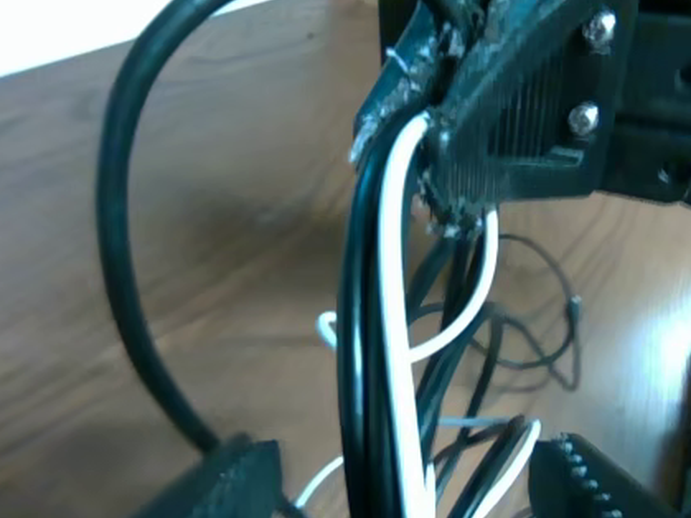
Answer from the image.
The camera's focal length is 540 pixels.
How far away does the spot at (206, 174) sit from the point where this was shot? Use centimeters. The depth is 54.4 cm.
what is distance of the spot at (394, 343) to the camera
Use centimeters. Close to 8.1 cm.
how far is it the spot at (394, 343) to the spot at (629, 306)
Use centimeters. It comes to 55.7 cm.
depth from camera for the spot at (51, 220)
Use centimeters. Close to 46.6 cm.
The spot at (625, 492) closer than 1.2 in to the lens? Nope
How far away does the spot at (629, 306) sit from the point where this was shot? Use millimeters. I'd say 548 mm.
